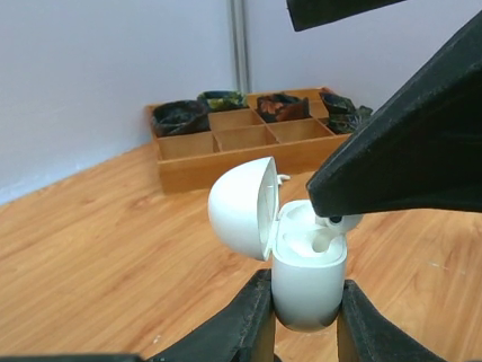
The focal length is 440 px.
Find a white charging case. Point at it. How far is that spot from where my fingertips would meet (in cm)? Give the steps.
Where the fingertips would meet: at (306, 284), depth ≈ 14.9 cm
White charging case: at (308, 250), depth ≈ 11.4 cm
Ahead = object depth − fingertip depth = 11.4 − 14.9 = -3.5 cm
Right of the fingertips ≈ 0.1 cm
Down from the fingertips ≈ -1.3 cm
Straight-line distance = √(ahead² + right² + down²) = √((-3.5)² + 0.1² + (-1.3)²) = 3.7 cm
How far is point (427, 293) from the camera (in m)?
0.43
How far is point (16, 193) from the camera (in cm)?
61.9
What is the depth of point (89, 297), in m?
0.43
